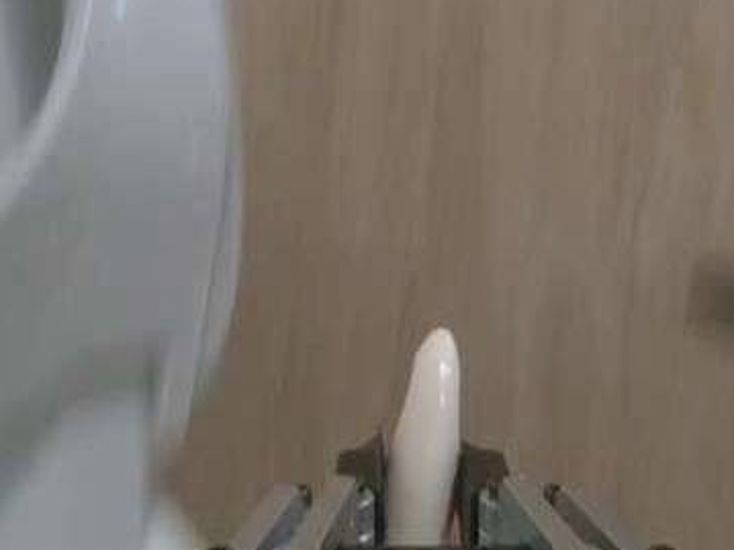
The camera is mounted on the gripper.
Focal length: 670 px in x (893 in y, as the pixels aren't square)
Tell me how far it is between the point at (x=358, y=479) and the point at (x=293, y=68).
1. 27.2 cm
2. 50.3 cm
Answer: 2.
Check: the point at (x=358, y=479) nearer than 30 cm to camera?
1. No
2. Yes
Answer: 2.
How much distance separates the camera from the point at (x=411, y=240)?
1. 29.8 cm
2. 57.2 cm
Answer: 2.
